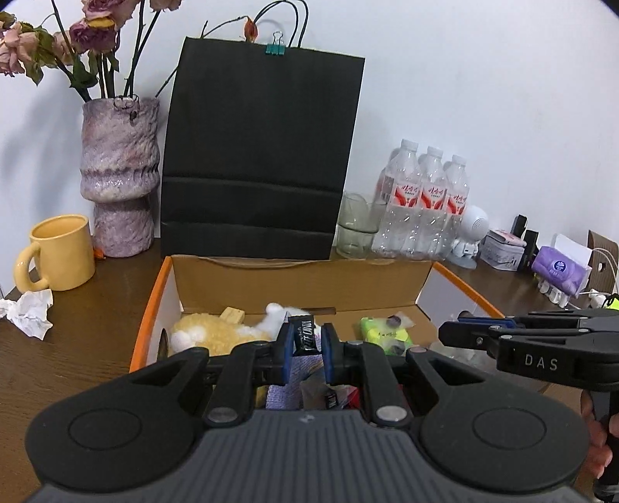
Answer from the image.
distance from camera to the point at (x=394, y=397)? Answer in a sentence.
=> The distance from the camera to the point at (x=394, y=397) is 0.066 m.
Say the depth of the point at (x=86, y=135). Answer in a sentence.
=> The point at (x=86, y=135) lies at roughly 0.285 m from the camera.
Tell me if the point at (x=323, y=452) is nearer to the camera than 0.02 m. (Y/N)
=> N
Taking 0.08 m as the threshold, is the point at (x=535, y=350) beyond it from the camera? (Y/N)
=> Y
The point at (x=403, y=257) — depth? Answer in a sentence.
=> Relative to the camera, the point at (x=403, y=257) sits at a depth of 0.559 m.
Which is at less depth: the point at (x=498, y=154) or the point at (x=75, y=223)? Answer in a sentence.
=> The nearer to the camera, of the point at (x=498, y=154) and the point at (x=75, y=223), is the point at (x=75, y=223).
